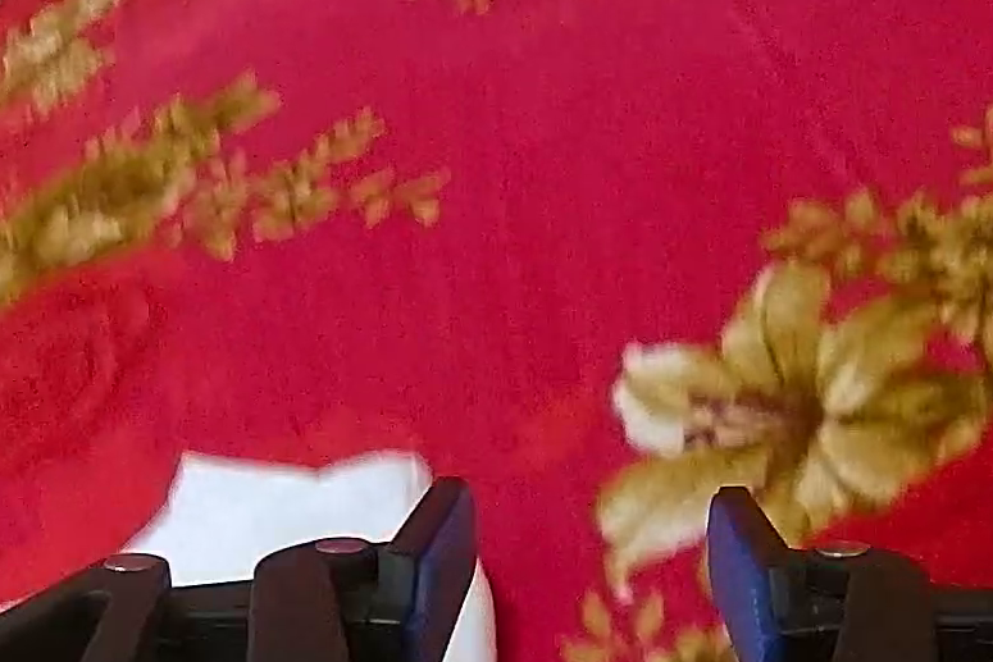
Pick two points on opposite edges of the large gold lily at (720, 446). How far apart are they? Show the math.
Actual span ≈ 13.6 cm
Opposite edges: (597, 518), (937, 323)
Span in pixels = √((937 − 597)² + (518 − 323)²) = 392 px
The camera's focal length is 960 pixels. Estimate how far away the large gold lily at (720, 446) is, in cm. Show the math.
Distance from the camera = focal length × actual span ÷ span in pixels = 960 × 13.6 ÷ 392 = 33.3 cm
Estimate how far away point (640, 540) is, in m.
0.301
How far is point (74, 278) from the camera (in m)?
0.560
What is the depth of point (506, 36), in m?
0.579
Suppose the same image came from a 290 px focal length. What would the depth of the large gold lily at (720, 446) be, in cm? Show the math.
Distance from the camera = focal length × actual span ÷ span in pixels = 290 × 13.6 ÷ 392 = 10.1 cm
